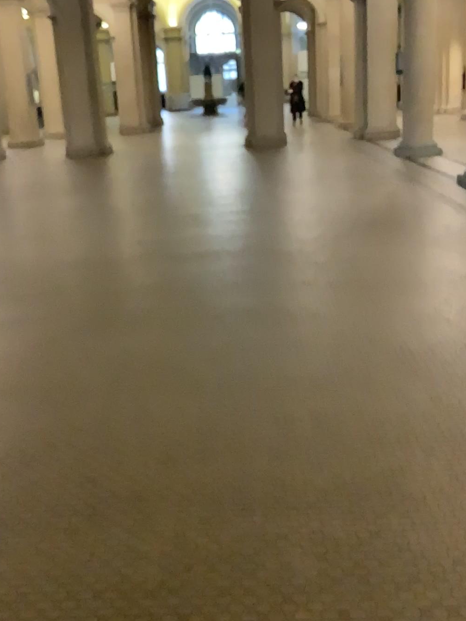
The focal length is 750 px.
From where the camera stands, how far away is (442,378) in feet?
12.5

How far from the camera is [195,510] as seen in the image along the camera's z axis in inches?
109

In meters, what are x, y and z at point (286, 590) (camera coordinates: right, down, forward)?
(0.16, 0.85, 2.31)

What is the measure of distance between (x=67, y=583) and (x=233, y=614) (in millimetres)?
559

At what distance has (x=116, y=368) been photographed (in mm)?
4162

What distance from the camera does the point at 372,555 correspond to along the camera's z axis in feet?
8.08

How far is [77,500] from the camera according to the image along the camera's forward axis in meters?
2.88

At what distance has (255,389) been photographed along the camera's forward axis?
382cm

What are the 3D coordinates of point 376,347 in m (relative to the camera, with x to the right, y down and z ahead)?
(0.82, 0.21, 4.27)

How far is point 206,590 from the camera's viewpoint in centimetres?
233

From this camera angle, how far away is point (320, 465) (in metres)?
3.05

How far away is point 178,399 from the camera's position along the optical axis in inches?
147

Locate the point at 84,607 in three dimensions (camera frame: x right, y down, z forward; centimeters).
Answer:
(-45, 90, 228)
